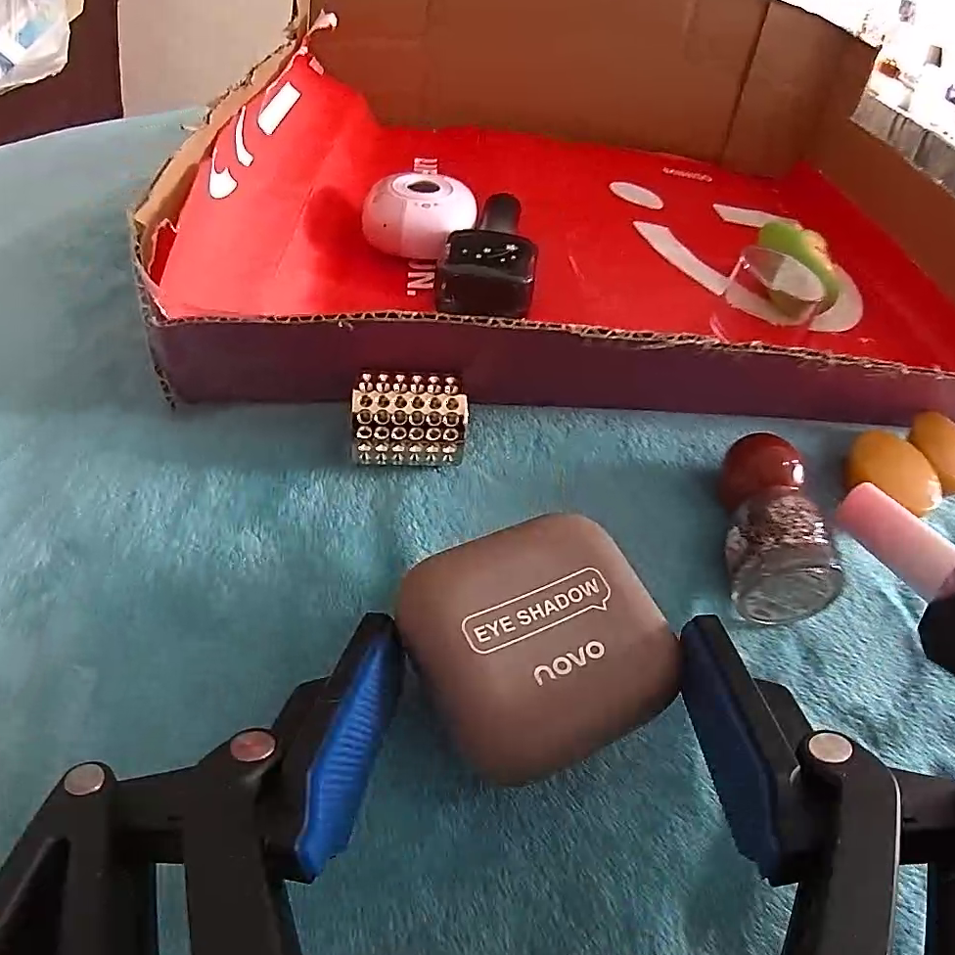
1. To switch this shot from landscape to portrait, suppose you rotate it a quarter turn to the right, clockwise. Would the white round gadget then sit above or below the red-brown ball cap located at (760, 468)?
Above
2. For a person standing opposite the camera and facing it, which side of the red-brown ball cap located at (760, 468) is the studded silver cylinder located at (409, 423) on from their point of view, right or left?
Right
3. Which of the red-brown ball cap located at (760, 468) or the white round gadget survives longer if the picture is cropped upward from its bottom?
The white round gadget
